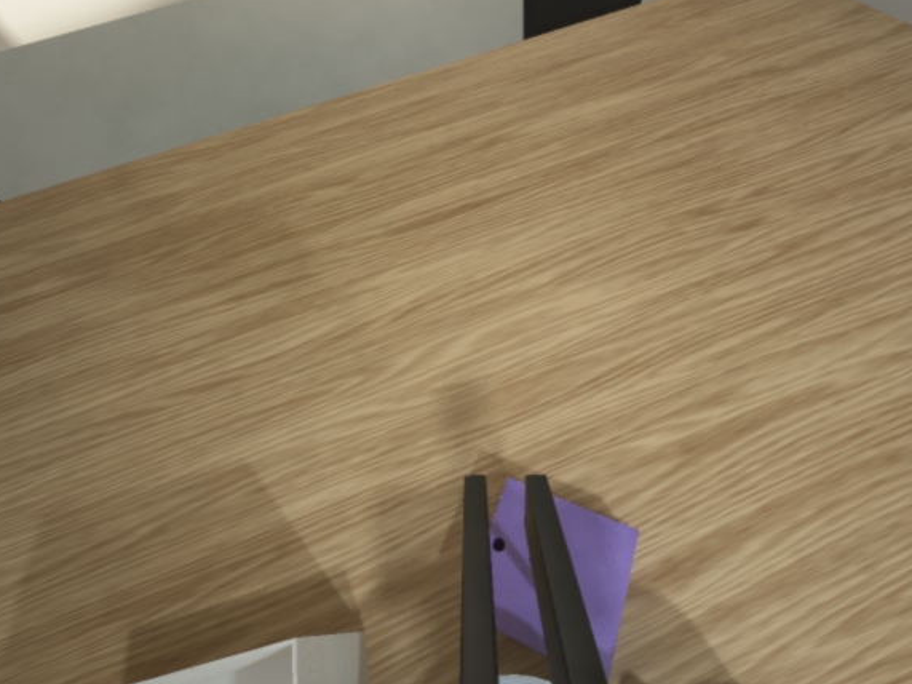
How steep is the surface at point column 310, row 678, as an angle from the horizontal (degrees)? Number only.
90

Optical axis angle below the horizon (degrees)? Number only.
59

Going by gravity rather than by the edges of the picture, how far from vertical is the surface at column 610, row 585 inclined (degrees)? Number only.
90

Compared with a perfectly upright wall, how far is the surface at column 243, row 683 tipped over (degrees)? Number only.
90

